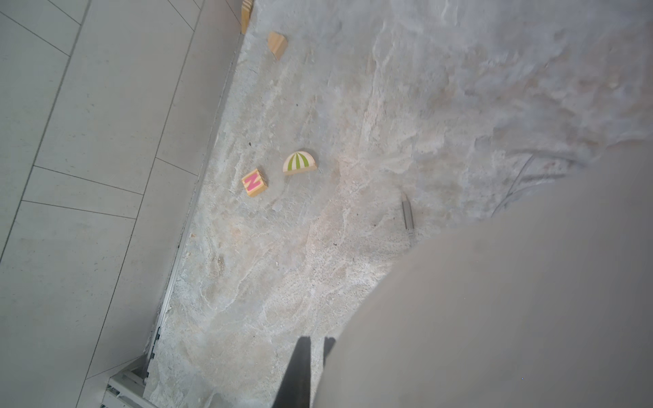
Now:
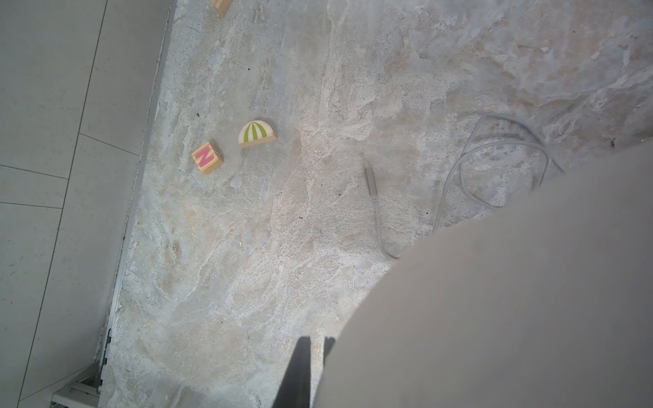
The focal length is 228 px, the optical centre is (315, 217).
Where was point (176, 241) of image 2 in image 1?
[221, 255]
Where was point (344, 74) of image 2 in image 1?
[385, 110]
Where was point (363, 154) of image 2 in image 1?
[401, 187]
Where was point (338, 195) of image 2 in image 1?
[373, 225]
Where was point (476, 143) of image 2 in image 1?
[528, 182]
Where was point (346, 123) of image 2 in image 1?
[385, 156]
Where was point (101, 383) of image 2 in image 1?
[147, 375]
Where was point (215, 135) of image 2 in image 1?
[263, 162]
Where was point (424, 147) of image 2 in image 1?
[467, 183]
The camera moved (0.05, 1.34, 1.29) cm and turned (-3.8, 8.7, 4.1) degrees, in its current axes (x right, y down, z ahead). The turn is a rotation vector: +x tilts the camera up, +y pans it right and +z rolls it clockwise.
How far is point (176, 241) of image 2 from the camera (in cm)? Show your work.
Same point in image 1: (221, 255)
Lens distortion: small
With the camera's turn undone = (221, 255) rotated by (3.8, -8.7, -4.1) degrees = (181, 250)
Shift in y = 250 - 241 = 9 px, too small to triangulate
Estimated depth ≈ 32.4 cm
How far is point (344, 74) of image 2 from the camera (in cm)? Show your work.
Same point in image 1: (385, 110)
Lens distortion: small, but non-square pixels can throw off triangulation
Estimated depth ≈ 30.8 cm
